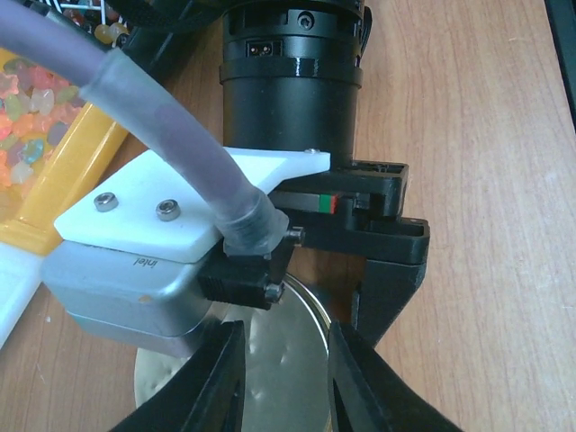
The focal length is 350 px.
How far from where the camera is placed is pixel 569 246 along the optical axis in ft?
0.532

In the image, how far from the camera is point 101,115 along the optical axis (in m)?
0.218

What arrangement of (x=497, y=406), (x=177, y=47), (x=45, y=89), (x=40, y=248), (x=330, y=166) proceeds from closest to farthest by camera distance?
(x=330, y=166) → (x=497, y=406) → (x=40, y=248) → (x=177, y=47) → (x=45, y=89)

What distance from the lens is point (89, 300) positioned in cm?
7.9

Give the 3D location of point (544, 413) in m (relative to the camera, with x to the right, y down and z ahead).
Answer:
(0.112, 0.084, 0.150)

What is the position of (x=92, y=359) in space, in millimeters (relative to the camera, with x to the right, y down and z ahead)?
(-124, 91, 225)

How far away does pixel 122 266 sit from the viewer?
0.079 m

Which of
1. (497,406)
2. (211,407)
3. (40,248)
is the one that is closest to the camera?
(211,407)

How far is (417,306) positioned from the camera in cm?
17.5

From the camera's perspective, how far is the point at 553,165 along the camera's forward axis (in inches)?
6.77

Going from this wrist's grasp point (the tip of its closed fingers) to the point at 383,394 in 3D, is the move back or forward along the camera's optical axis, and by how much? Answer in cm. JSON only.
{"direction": "back", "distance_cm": 3.8}

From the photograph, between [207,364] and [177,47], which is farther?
[177,47]

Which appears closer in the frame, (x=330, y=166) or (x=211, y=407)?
(x=211, y=407)

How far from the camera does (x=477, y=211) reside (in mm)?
178

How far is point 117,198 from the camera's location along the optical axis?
0.304 ft

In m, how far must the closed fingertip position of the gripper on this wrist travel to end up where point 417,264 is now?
0.048

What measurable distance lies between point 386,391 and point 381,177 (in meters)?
0.068

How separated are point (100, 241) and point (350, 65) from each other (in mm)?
99

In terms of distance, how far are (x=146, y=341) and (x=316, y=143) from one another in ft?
0.268

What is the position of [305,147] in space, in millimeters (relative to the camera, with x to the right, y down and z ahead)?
(7, -25, 123)

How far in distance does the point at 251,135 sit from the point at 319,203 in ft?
0.120

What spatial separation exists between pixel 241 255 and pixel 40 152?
271 mm

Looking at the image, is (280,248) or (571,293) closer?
(280,248)

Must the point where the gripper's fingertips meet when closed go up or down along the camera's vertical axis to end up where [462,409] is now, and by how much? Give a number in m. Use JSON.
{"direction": "down", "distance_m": 0.053}

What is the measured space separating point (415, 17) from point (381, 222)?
167 millimetres

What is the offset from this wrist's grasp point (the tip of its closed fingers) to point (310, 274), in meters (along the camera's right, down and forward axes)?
(0.014, -0.003, 0.099)

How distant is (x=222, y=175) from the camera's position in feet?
0.218
